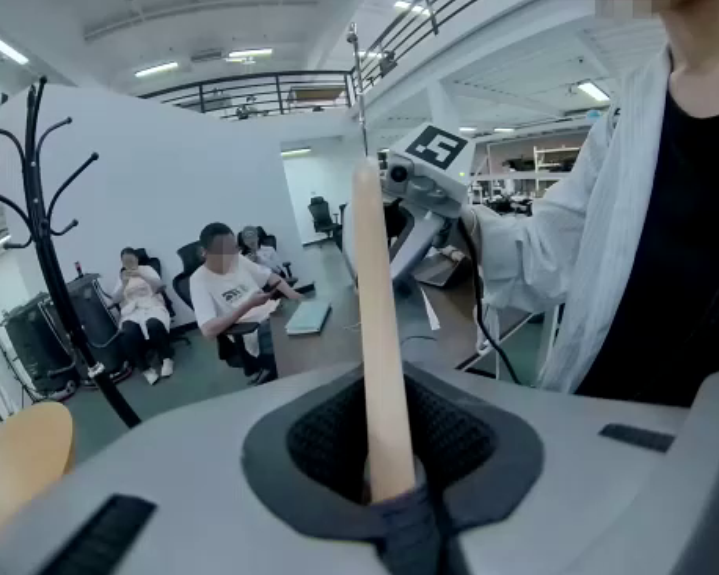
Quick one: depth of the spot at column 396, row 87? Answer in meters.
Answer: 2.778
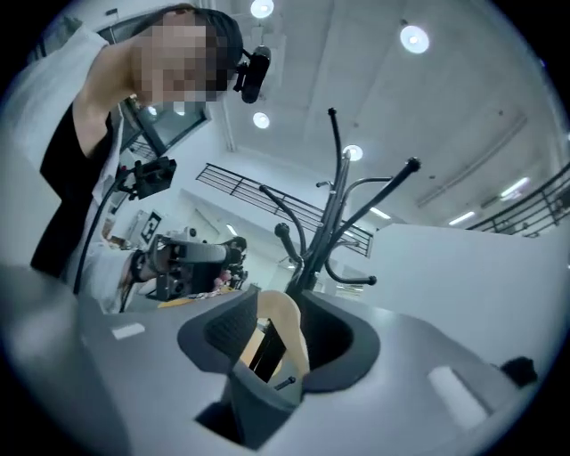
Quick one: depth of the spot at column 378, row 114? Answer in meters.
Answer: 2.697
